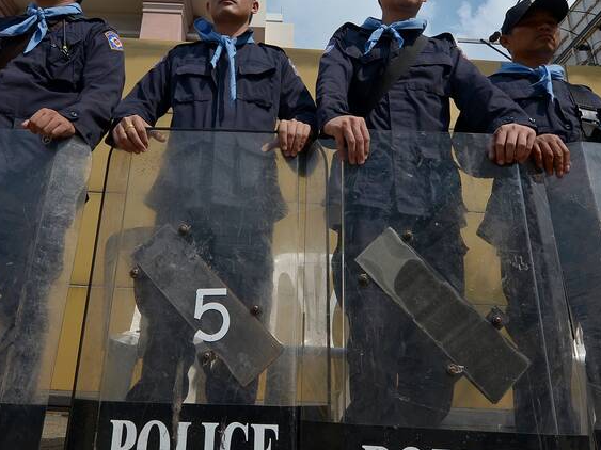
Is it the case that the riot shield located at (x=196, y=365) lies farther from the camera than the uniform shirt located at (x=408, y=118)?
no
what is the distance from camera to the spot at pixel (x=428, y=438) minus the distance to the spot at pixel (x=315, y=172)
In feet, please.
-0.9 feet
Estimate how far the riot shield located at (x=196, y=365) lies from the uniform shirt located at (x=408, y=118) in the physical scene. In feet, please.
2.9 feet
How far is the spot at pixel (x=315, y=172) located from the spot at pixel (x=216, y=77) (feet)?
1.7 feet
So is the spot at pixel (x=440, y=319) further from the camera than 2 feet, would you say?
yes
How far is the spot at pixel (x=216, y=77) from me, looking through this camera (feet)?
6.0 feet
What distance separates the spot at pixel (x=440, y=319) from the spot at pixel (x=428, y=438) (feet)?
0.7 feet
